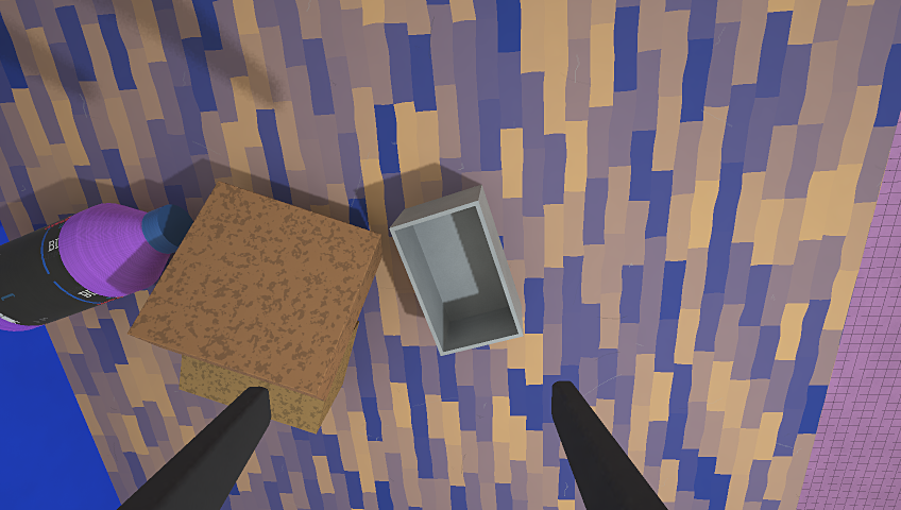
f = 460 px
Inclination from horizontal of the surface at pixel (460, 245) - 0°
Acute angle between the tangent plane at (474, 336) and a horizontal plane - 90°
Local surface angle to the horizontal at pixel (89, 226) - 53°
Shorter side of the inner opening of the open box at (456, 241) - 2 inches
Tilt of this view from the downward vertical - 22°
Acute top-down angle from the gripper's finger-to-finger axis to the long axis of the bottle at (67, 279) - 20°
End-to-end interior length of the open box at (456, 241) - 3 inches
